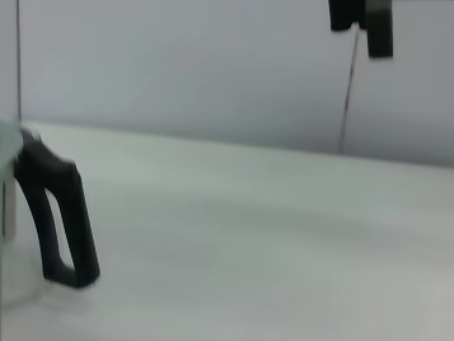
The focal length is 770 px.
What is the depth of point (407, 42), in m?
0.834
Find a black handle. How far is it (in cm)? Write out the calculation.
Position in the image: (42, 173)
Opposite edges: (36, 138), (80, 288)
Size in the image = √((80 - 36)² + (288 - 138)²) = 156 px
Real size ≈ 10.8 cm
Depth = focal length × real size / size in the image = 770 × 10.8 / 156 = 53.3 cm
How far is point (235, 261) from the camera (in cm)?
62.6
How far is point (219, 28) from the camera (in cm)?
86.9
